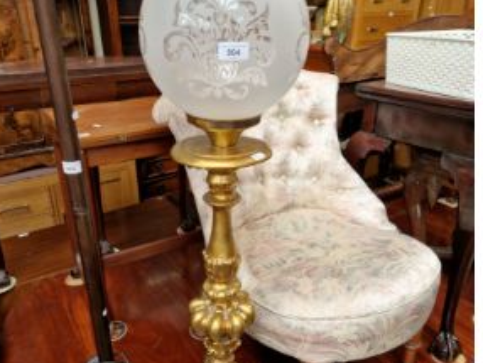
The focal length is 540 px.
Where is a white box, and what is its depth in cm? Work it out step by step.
Location: (433, 61)
Opposite edges: (387, 54), (473, 68)
Size in pixels = sqrt((473 - 387)**2 + (68 - 54)**2) = 87 px
Physical size ~ 21.1 cm
Distance from the camera = focal length * physical size / size in pixels = 540 * 21.1 / 87 = 131.0 cm
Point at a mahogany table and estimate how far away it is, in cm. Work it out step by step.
Location: (456, 161)
Opposite edges: (412, 90), (460, 360)
Size in pixels = sqrt((460 - 412)**2 + (360 - 90)**2) = 274 px
Physical size ~ 67.3 cm
Distance from the camera = focal length * physical size / size in pixels = 540 * 67.3 / 274 = 132.6 cm
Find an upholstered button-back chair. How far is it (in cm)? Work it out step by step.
Location: (316, 243)
Opposite edges: (265, 112), (363, 355)
Size in pixels = sqrt((363 - 265)**2 + (355 - 112)**2) = 262 px
Physical size ~ 55.6 cm
Distance from the camera = focal length * physical size / size in pixels = 540 * 55.6 / 262 = 114.6 cm
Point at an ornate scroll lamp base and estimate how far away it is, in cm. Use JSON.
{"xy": [223, 330], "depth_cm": 91.0}
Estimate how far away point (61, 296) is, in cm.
163.1
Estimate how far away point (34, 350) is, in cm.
141.5
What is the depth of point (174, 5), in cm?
69.0
